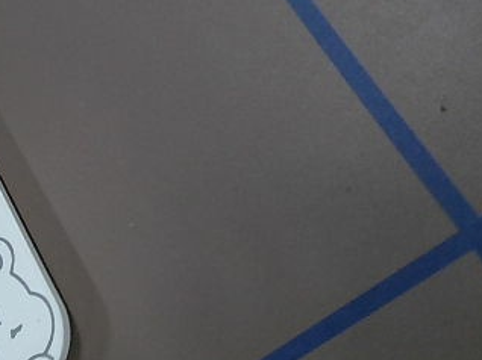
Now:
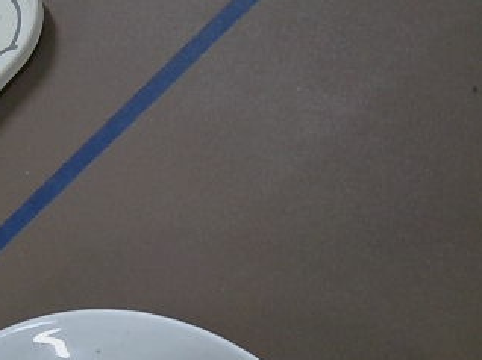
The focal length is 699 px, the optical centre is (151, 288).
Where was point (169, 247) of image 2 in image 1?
out of view
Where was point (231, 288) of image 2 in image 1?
out of view
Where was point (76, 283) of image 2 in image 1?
out of view
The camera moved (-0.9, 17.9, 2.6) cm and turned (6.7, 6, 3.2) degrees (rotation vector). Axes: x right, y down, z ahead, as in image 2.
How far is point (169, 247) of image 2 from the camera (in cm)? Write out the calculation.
Match in image 1: out of view, so can't triangulate
Estimated depth ≈ 28.8 cm
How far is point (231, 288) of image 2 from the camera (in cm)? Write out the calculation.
Match in image 1: out of view, so can't triangulate
Estimated depth ≈ 27.2 cm
